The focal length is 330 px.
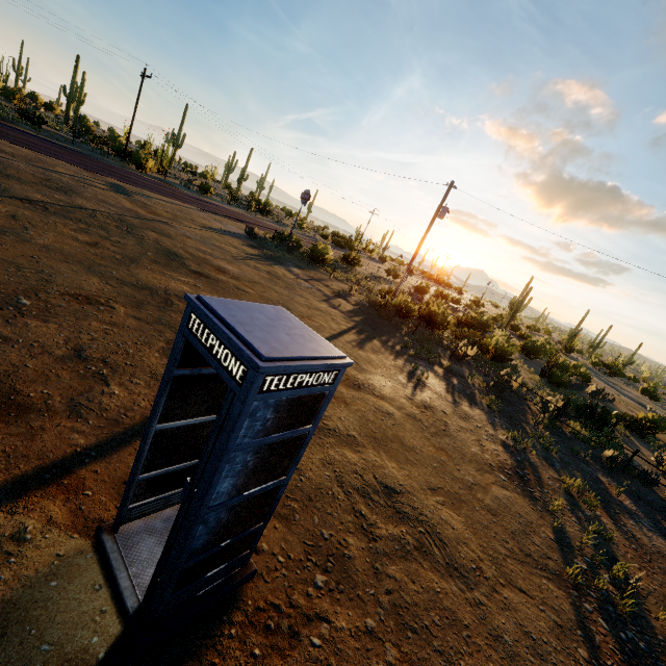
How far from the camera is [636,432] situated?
20.9m

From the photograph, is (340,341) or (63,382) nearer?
(63,382)

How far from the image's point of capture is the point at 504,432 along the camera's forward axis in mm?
11023

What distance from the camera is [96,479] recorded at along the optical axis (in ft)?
12.5

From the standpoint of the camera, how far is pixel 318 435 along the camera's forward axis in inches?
253

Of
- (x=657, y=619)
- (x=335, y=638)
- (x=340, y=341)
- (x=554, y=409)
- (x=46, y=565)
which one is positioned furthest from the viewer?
(x=554, y=409)

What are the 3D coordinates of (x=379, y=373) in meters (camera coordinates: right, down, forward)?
(1.52, 1.32, 10.94)

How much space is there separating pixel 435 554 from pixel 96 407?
5.41 metres

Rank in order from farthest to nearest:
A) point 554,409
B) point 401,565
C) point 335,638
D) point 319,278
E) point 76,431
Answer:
point 319,278 > point 554,409 > point 401,565 > point 76,431 > point 335,638

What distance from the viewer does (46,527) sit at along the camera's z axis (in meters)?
3.16

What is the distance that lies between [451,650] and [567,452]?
36.2ft

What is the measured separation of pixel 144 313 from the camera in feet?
25.4

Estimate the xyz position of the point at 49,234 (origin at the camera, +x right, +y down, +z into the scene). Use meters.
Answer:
(-8.01, -2.78, 9.41)

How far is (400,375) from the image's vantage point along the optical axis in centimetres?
1158

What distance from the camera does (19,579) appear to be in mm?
2775

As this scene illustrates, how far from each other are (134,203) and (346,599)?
19.8 m

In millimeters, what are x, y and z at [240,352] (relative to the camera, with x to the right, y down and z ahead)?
(-589, 123, 2129)

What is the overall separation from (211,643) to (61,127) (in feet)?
158

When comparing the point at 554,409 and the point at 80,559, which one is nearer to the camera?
the point at 80,559

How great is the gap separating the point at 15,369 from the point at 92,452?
1.89 meters

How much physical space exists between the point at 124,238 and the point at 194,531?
12287 millimetres

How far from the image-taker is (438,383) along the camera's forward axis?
12.7 meters
